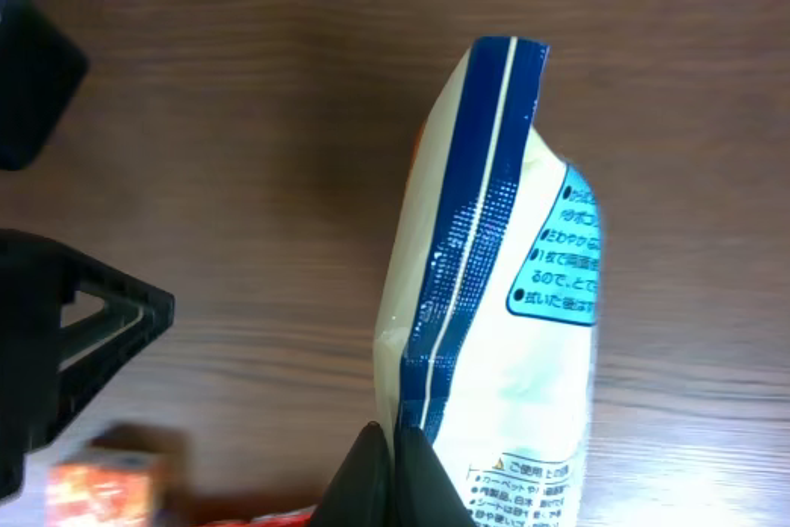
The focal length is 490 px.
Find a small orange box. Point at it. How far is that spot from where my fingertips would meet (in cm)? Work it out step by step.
Where the fingertips would meet: at (389, 451), depth ~ 9.5 cm
Small orange box: at (108, 482), depth ~ 27.4 cm
Forward = object depth - fingertip depth = 27.4 - 9.5 = 17.9 cm
Right of the fingertips ~ -15.9 cm
Down from the fingertips ~ 8.4 cm
Straight-line distance = sqrt(forward**2 + right**2 + down**2) = sqrt(17.9**2 + (-15.9)**2 + 8.4**2) = 25.4 cm
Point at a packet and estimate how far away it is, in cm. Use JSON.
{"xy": [488, 315], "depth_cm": 9.6}
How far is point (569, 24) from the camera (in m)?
0.245
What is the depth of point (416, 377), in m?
0.092
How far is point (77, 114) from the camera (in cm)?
27.6
